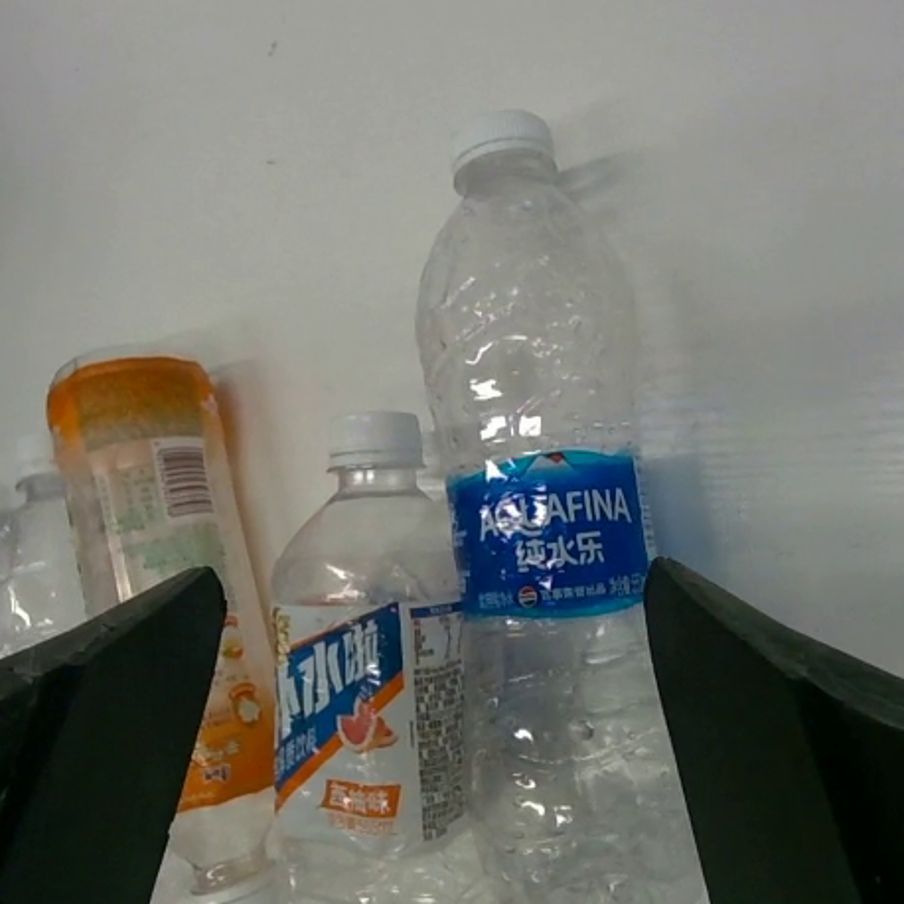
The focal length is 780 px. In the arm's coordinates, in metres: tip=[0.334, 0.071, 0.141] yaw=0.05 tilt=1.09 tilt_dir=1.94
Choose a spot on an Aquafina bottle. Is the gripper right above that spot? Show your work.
Aquafina bottle: pixel (545, 533)
Spot straight below the gripper: (555, 578)
Offset right in the image ≈ -0.002 m
Offset up in the image ≈ 0.011 m
Image right, in the arm's axes = (cos(yaw), sin(yaw)) = (cos(0.05), sin(0.05)) = (0.999, 0.050)
Image up, in the arm's axes = (-sin(yaw), cos(yaw)) = (-0.050, 0.999)
Move = offset right × image right + offset up × image up = -0.002 × (0.999, 0.050) + 0.011 × (-0.050, 0.999) = (-0.003, 0.011) m
Goal = tip + move = (0.334, 0.071) + (-0.003, 0.011) = (0.331, 0.082) m
Length of the move = √((-0.003)² + 0.011²) = 0.011 m
Lined up (within 0.02 m)? 0.011 < 0.02, so yes
